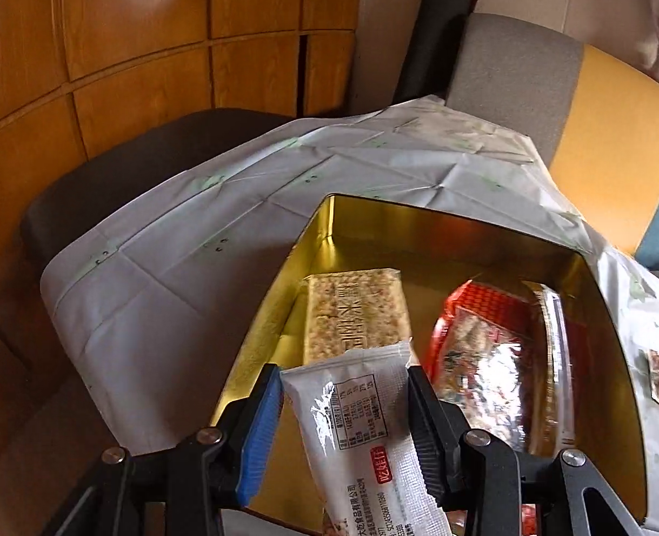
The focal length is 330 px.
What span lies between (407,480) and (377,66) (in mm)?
1459

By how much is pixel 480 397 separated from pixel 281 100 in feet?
3.561

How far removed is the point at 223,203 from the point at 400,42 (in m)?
1.156

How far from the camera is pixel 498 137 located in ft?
2.199

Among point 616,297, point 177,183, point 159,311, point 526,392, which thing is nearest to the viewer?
point 526,392

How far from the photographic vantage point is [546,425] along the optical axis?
0.174 meters

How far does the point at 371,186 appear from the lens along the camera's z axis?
0.428m

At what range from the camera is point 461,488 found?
5.8 centimetres

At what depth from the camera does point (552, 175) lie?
0.792 metres

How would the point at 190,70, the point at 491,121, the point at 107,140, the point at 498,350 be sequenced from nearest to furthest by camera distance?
1. the point at 498,350
2. the point at 107,140
3. the point at 190,70
4. the point at 491,121

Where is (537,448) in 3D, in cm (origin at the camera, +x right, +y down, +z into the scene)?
(13.9, 12.0, 16.7)

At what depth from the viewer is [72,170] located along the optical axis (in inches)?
19.56

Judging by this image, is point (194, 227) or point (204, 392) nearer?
point (204, 392)

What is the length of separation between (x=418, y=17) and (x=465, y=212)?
957 millimetres

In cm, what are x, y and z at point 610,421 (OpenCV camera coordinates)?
(21.4, 11.3, 16.4)

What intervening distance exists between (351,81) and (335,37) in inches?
9.89

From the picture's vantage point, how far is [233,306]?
275 mm

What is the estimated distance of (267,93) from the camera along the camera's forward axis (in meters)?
0.951

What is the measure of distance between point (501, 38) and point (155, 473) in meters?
1.143

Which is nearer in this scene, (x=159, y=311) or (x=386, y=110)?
(x=159, y=311)

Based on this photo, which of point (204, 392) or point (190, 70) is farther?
point (190, 70)

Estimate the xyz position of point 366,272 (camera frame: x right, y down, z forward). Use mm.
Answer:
(30, 4, 270)

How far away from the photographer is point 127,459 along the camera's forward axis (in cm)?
6.0
